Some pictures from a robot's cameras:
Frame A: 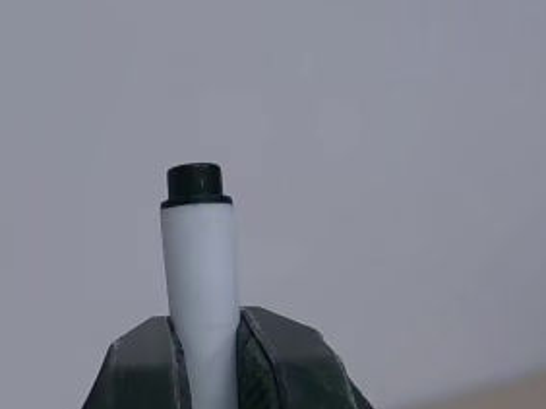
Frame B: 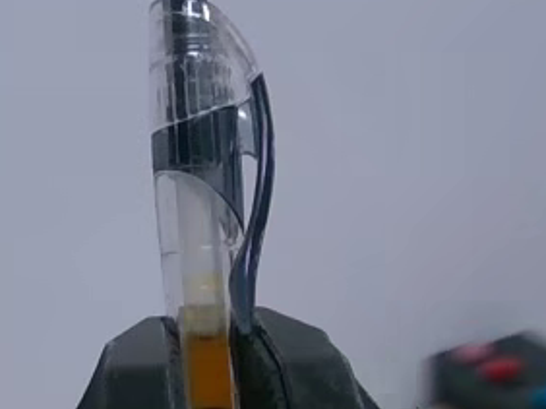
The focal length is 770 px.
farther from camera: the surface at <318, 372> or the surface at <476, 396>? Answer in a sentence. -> Comparing the surface at <476, 396> and the surface at <318, 372>, the more distant object is the surface at <476, 396>.
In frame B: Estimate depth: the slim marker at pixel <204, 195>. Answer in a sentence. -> From the lens, the slim marker at pixel <204, 195> is about 3.8 inches away.
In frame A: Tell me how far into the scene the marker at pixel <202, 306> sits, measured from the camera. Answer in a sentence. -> By my estimate, the marker at pixel <202, 306> is 3.6 inches from the camera.
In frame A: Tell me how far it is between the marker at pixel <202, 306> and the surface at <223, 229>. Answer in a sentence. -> As the crow flies, the marker at pixel <202, 306> to the surface at <223, 229> is 0.4 inches.
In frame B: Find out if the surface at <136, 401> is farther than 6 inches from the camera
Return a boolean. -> false
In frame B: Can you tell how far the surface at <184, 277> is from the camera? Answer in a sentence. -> From the lens, the surface at <184, 277> is about 3.7 inches away.
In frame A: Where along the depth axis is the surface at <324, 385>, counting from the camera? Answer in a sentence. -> Measured from the camera, the surface at <324, 385> is 3.0 inches away.
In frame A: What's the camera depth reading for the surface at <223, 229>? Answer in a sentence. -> The distance between the camera and the surface at <223, 229> comes out to 3.8 inches.
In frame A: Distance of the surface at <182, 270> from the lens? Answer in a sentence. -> Looking through the camera, the surface at <182, 270> is about 3.7 inches away.
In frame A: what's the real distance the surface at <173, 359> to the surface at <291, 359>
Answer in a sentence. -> The segment joining the surface at <173, 359> and the surface at <291, 359> has a length of 0.5 inches.
